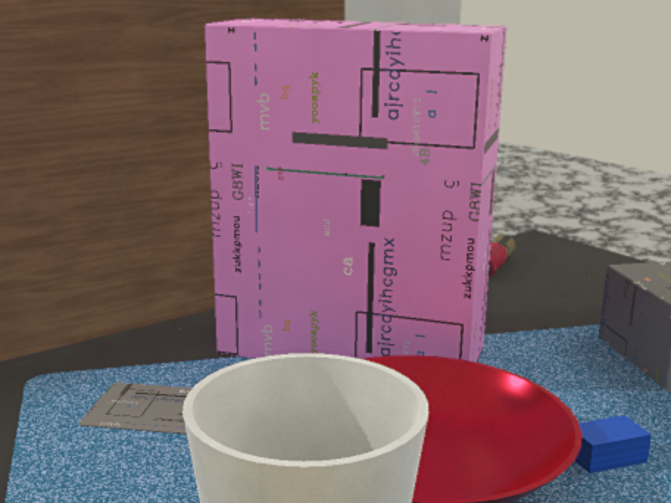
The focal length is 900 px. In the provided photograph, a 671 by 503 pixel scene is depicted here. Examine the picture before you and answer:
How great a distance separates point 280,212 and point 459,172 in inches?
4.38

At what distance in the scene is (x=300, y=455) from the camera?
341 millimetres

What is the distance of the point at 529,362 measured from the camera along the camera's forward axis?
575 millimetres

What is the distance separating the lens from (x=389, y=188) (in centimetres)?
51.6

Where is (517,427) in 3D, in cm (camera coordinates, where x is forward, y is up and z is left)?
(46.9, -9.3, -9.6)

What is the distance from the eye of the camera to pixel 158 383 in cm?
54.0

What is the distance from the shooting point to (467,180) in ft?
1.643

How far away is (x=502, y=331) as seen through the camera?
62.5cm

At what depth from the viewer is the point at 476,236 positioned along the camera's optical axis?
50.8 cm

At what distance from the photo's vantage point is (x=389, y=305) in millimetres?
536

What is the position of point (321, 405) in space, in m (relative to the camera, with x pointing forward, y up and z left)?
(0.338, -0.058, 0.005)
